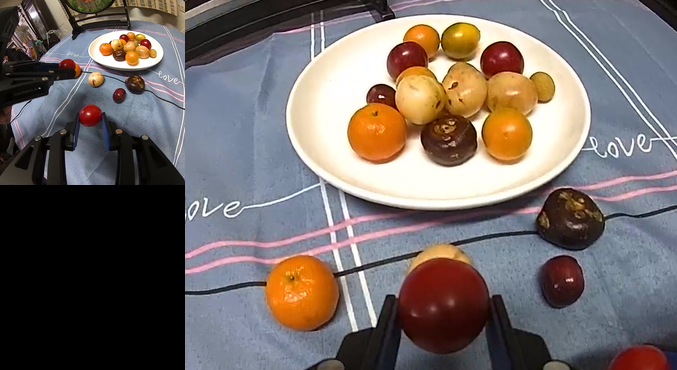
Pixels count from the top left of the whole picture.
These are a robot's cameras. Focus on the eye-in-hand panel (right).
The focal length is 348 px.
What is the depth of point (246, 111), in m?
0.296
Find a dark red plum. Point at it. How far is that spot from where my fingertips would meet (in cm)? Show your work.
Where the fingertips would meet: at (440, 305), depth: about 13.1 cm
Dark red plum: at (444, 304), depth: about 10.4 cm
Ahead = object depth - fingertip depth = 10.4 - 13.1 = -2.7 cm
Right of the fingertips: about 0.1 cm
Down from the fingertips: about -0.7 cm
Distance = sqrt(ahead^2 + right^2 + down^2) = sqrt((-2.7)^2 + 0.1^2 + (-0.7)^2) = 2.8 cm
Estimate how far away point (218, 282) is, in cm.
21.1
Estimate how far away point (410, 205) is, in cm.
20.7
